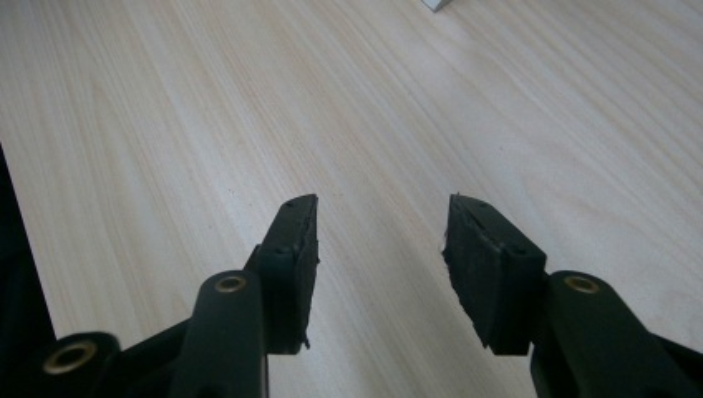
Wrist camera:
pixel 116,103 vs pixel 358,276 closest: Pixel 358,276.
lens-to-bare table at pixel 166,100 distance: 21cm.
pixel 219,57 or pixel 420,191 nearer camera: Pixel 420,191.
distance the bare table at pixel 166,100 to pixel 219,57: 4cm.
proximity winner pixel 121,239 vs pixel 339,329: Pixel 339,329.
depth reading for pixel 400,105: 19cm.
